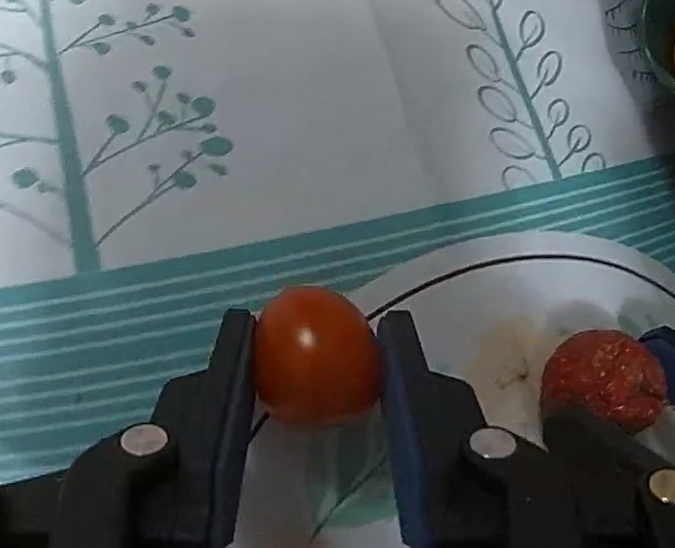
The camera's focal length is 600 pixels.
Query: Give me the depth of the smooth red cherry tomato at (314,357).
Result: About 10.9 centimetres
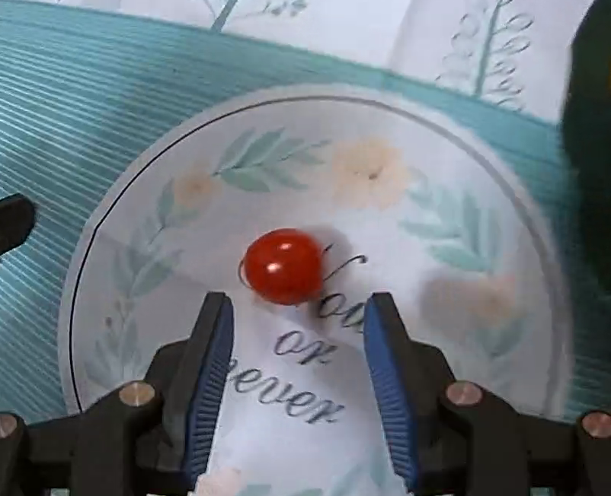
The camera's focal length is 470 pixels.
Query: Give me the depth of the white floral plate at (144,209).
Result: About 18.6 centimetres
